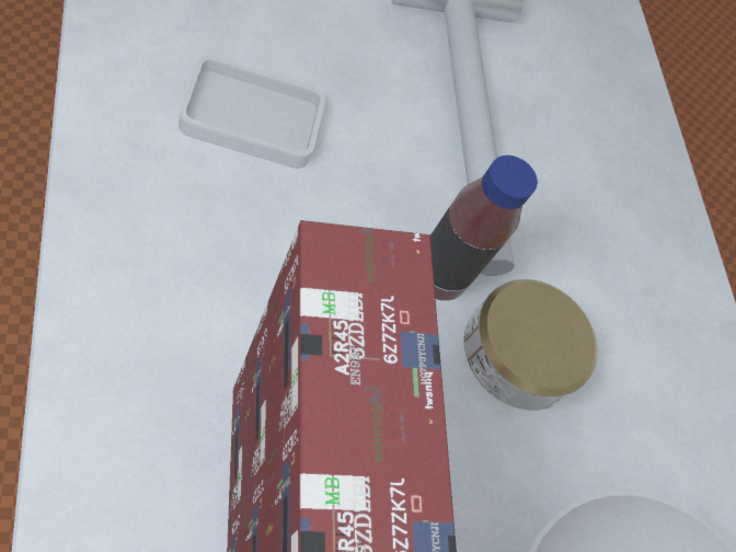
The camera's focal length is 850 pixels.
**Question:** What's the depth of the tray at (252, 112) in this frame?
**Answer:** 627 millimeters

**Question:** Estimate how far the tray at (252, 112) lies from the bottle at (479, 225) in the physical scene.
**Answer:** 207 millimeters

**Question:** The can at (530, 344) and the point at (26, 130): which is further from the camera?
**Answer:** The point at (26, 130)

**Question:** From this vantage point, how far off is the point at (554, 349)?
**Answer:** 565 millimeters

**Question:** How far back from the lens is the point at (274, 105)?
**Answer:** 636 millimeters

**Question:** Would you say the point at (391, 402) is behind the point at (559, 519), depth-wise, from the camera's view?
**Answer:** No

